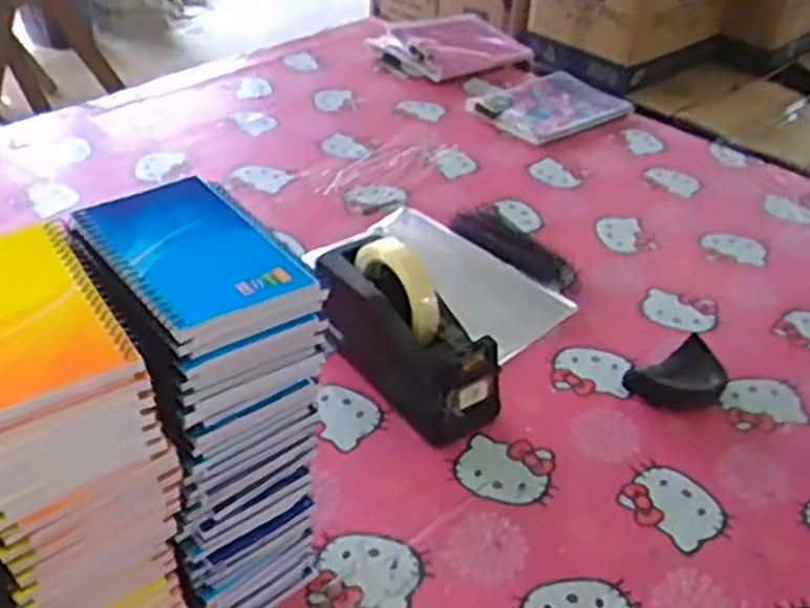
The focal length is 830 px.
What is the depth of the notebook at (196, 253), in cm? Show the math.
Endpoints: (71, 216), (319, 306)
Real span ≈ 14.7 cm
Span in the image = √((319 − 71)² + (306 − 216)²) = 264 px
Distance from the camera = focal length × real span ÷ span in the image = 830 × 14.7 ÷ 264 = 46.2 cm
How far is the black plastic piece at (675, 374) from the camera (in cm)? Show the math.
Endpoints: (628, 391), (708, 346)
Real span ≈ 8.8 cm
Span in the image = √((708 − 628)² + (391 − 346)²) = 92 px
Distance from the camera = focal length × real span ÷ span in the image = 830 × 8.8 ÷ 92 = 79.4 cm
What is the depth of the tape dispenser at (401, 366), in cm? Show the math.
Endpoints: (323, 254), (491, 422)
Real span ≈ 21.7 cm
Span in the image = √((491 − 323)² + (422 − 254)²) = 238 px
Distance from the camera = focal length × real span ÷ span in the image = 830 × 21.7 ÷ 238 = 75.7 cm
